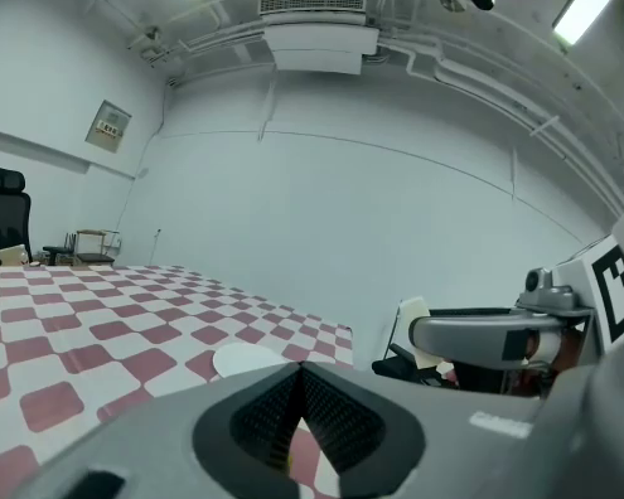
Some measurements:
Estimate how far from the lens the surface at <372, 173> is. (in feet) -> Around 5.3 feet.
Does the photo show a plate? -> Yep
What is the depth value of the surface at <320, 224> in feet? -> Close to 5.3 feet.
